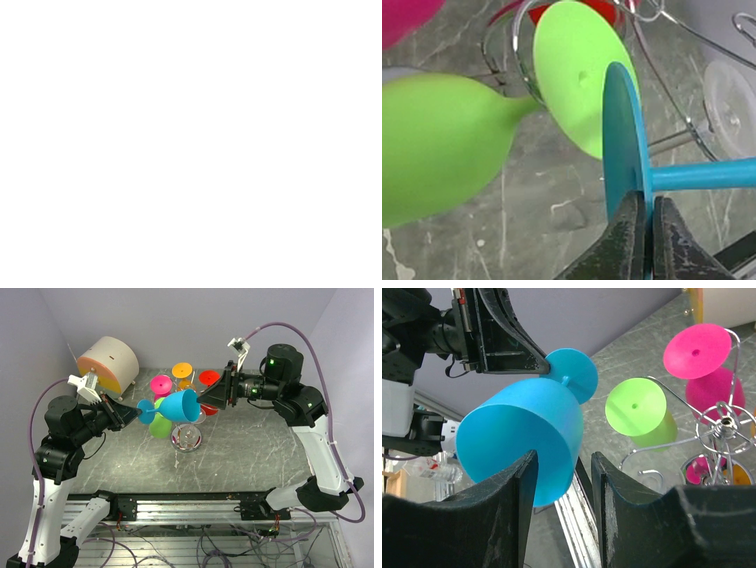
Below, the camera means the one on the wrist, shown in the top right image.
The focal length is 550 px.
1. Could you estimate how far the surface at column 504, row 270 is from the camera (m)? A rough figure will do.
0.57 m
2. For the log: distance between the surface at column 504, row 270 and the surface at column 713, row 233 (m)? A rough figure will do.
0.35 m
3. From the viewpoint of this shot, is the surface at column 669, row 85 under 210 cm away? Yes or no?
yes
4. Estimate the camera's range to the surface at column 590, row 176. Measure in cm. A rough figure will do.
68 cm
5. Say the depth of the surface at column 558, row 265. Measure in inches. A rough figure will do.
24 in
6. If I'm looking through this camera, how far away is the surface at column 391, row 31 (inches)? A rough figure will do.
14 in
